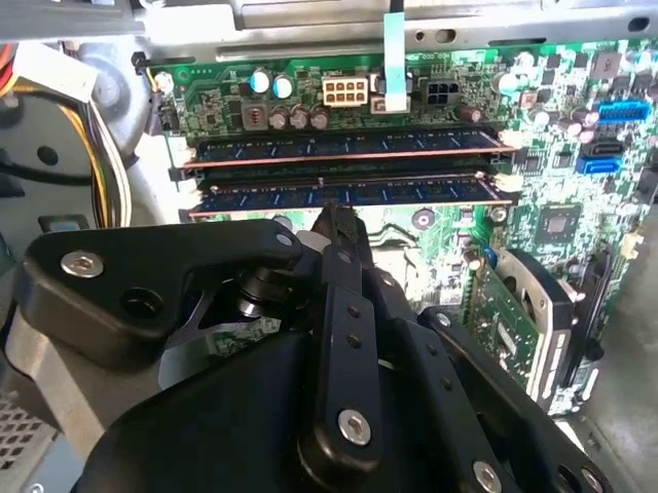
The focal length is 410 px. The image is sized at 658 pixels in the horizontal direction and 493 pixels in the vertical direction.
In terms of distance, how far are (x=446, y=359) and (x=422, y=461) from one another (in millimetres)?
25

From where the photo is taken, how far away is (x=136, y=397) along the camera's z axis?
6.4 cm

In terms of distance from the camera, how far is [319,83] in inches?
6.96

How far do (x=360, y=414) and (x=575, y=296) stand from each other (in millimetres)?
203

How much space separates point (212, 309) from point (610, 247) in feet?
0.71

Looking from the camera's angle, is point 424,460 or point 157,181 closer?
point 424,460

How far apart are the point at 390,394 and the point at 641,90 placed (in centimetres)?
19.0

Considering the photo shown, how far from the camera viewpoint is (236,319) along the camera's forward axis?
10.3 cm

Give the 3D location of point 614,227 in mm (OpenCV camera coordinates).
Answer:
(154, -10, 217)

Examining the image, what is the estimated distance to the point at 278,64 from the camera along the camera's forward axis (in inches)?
6.87

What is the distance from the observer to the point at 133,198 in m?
0.21

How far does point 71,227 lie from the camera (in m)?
0.22

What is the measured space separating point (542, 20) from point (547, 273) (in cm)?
11.2

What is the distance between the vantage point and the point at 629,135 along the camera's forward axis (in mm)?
192

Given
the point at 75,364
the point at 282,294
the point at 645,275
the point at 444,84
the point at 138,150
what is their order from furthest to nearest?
the point at 645,275 → the point at 138,150 → the point at 444,84 → the point at 282,294 → the point at 75,364

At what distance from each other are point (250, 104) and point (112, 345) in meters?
0.14

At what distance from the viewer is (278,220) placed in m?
0.21

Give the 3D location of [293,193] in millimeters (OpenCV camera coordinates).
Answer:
(-15, -23, 182)

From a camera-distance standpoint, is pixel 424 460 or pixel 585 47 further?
pixel 585 47

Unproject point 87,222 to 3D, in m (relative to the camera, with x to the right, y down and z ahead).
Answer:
(-0.131, -0.013, 0.220)

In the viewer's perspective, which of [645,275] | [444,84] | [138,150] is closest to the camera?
[444,84]

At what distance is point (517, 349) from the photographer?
0.593 ft

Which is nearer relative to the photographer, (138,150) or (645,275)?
(138,150)
